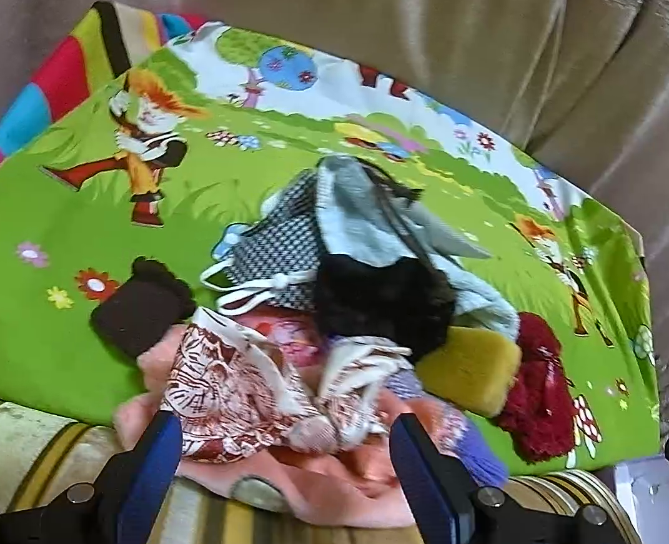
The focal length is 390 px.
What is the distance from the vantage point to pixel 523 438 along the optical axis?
26.1 cm

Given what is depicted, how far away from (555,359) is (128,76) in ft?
1.66

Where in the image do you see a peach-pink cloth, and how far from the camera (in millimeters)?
(353, 484), 144 millimeters

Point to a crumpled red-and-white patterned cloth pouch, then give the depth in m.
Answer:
(228, 390), 0.136 m

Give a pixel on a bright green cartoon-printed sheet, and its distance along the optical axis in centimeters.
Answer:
[41, 284], 18.3 centimeters

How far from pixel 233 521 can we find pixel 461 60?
0.71m

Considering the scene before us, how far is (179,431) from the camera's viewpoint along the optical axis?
9.9 cm

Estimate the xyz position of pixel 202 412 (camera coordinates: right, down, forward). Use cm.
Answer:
(-4.8, 5.1, 12.7)

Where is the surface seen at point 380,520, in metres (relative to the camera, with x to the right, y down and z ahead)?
(0.022, 0.100, 0.134)

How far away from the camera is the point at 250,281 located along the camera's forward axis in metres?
0.22

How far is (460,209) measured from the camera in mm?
505

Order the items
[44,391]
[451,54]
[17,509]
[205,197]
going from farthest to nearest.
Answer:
[451,54] > [205,197] > [44,391] > [17,509]

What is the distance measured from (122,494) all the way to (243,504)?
8.0 centimetres

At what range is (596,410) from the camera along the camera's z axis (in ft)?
1.13

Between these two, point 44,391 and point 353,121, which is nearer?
point 44,391

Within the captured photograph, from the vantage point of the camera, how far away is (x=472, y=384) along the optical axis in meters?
0.21

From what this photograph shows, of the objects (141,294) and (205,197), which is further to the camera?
(205,197)

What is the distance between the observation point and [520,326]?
0.990 ft

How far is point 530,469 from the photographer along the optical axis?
25.7 centimetres

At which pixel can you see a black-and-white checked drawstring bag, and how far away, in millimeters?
(285,252), 229 millimeters

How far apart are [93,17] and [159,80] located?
0.502 ft

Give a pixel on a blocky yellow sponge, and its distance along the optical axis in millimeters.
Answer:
(472, 368), 215 millimeters
